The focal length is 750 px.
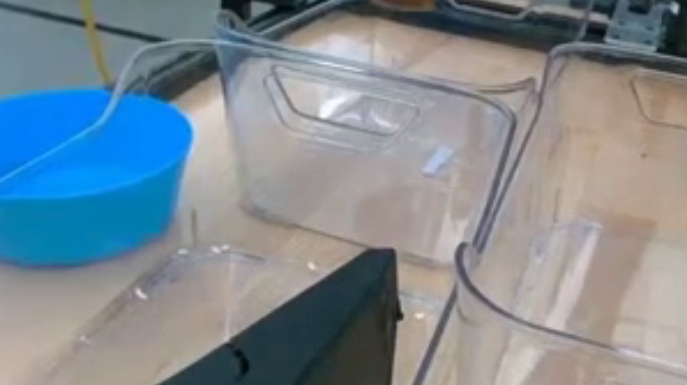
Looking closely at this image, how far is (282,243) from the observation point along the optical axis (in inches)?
16.07

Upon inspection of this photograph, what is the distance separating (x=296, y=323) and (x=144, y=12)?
2932 mm

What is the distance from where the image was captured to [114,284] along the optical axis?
1.226 feet

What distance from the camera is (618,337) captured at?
344 millimetres

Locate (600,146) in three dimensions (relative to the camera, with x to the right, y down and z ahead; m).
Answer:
(0.190, -0.034, 0.531)

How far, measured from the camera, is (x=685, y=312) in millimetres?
360

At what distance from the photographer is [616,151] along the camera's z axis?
20.63 inches

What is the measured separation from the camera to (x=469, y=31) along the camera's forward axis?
2.421 ft

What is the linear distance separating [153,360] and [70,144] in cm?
15.3

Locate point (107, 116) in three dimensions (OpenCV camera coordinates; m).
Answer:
(-0.126, -0.042, 0.432)

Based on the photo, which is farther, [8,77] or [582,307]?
[8,77]

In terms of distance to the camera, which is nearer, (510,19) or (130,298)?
(130,298)

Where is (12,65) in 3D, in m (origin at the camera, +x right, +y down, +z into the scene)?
(-0.992, -0.394, 2.463)

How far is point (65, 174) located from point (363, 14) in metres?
0.41

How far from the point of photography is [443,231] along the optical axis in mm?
411

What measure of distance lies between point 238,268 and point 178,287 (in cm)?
3.0

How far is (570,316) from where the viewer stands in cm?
35.7

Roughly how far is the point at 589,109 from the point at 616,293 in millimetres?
229

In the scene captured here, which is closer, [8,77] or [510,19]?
[510,19]

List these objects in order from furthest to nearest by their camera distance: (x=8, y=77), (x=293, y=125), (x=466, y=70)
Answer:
(x=8, y=77) → (x=466, y=70) → (x=293, y=125)

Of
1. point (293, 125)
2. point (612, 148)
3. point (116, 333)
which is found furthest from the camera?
point (612, 148)

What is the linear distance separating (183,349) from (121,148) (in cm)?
14.8

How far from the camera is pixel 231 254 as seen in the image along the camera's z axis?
397 millimetres
